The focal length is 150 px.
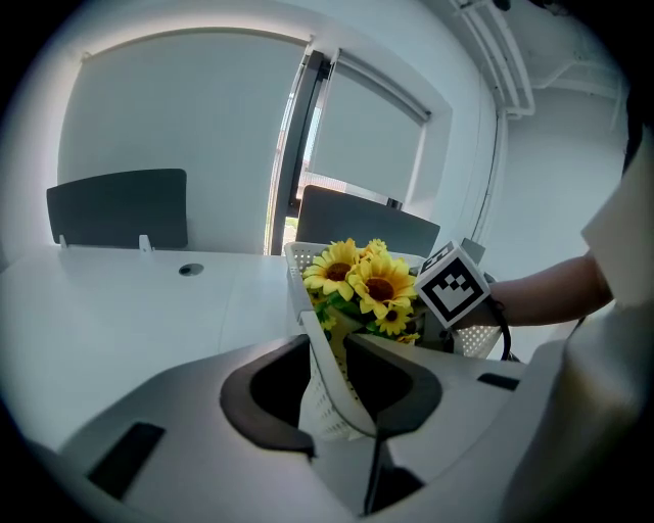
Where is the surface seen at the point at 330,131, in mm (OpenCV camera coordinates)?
(19, -596, 587)

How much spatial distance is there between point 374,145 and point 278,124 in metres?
0.50

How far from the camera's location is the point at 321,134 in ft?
1.90

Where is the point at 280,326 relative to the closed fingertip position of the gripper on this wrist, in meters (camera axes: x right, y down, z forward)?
(-0.089, 0.063, 0.145)

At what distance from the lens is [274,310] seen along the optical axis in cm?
28.8

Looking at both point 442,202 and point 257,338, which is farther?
point 442,202

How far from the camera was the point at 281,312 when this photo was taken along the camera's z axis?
28.8 cm

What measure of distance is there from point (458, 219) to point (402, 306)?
52.34 inches

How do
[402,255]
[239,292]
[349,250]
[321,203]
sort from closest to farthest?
[349,250]
[239,292]
[402,255]
[321,203]

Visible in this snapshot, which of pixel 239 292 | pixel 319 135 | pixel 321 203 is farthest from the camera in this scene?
pixel 319 135

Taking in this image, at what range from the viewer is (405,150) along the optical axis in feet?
2.53

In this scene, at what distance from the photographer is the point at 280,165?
0.62 metres

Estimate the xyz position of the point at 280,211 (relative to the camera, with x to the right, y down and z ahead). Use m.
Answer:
(-0.221, -0.235, 0.708)

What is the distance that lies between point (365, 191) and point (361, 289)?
2.875 feet

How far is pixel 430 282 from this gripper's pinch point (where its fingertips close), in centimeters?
10.9

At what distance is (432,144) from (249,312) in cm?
123.4

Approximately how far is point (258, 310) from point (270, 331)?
0.06m

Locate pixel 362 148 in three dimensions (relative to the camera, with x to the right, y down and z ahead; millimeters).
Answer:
(183, -574, 677)

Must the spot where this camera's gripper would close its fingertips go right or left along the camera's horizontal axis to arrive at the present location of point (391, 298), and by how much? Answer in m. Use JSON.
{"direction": "right", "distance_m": 0.068}

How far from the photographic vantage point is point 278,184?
2.138 feet

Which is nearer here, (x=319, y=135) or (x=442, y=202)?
(x=319, y=135)

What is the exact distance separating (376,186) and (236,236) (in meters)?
0.77

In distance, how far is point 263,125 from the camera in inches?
17.50

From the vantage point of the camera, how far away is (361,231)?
0.57 m

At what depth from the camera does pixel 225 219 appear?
538mm

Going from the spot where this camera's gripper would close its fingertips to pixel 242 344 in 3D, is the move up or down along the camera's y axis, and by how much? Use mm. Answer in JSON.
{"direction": "down", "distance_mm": 75}
